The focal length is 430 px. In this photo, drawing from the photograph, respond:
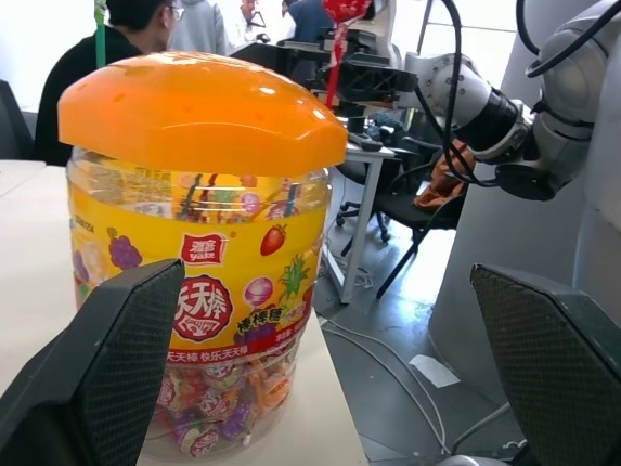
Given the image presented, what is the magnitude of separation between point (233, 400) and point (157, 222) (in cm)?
10.7

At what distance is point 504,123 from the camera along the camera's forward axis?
0.40 meters

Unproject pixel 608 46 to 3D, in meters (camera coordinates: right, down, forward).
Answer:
(0.209, -0.131, 0.305)

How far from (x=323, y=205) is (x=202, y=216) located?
0.06 m

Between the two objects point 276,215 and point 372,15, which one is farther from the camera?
point 372,15

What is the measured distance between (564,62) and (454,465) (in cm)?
35.2

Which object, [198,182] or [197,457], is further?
[197,457]

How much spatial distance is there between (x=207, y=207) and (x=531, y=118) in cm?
34.9

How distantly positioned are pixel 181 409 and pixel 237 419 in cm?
3.3

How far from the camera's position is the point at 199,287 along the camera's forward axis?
0.569 feet

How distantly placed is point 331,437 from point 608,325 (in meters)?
0.24

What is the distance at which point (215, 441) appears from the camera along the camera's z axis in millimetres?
230

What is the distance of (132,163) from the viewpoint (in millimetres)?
166

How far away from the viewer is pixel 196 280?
17.2 cm

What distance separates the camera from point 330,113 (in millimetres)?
199

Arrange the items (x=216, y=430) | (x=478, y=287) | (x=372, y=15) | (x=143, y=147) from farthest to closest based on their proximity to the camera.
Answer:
(x=372, y=15) → (x=216, y=430) → (x=143, y=147) → (x=478, y=287)

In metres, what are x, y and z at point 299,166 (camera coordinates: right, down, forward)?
(-0.005, -0.027, 0.177)

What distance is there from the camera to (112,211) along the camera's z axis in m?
0.17

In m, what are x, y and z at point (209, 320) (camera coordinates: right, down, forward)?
(-0.043, 0.037, 0.181)

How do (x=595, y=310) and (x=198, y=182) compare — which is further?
(x=198, y=182)

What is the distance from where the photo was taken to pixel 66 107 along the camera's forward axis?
0.18 meters

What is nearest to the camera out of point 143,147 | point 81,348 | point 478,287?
point 81,348

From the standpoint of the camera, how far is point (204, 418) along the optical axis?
0.22m
